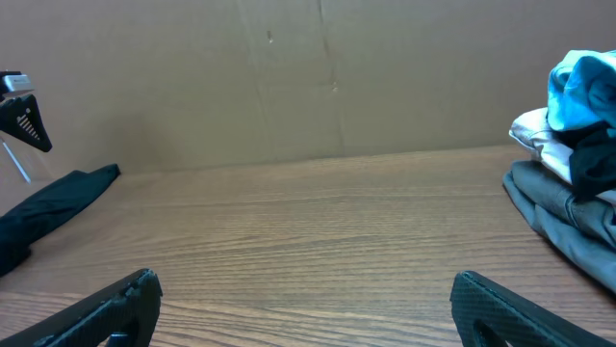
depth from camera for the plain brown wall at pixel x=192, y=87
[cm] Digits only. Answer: 64.6
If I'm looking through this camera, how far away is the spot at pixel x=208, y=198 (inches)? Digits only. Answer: 23.1
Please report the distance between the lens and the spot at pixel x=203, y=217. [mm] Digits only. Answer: 525
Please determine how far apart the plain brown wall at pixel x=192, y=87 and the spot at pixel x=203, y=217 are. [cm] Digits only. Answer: 28.6
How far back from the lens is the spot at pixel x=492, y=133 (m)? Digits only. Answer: 0.575
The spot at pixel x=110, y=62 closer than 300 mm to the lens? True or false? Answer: False
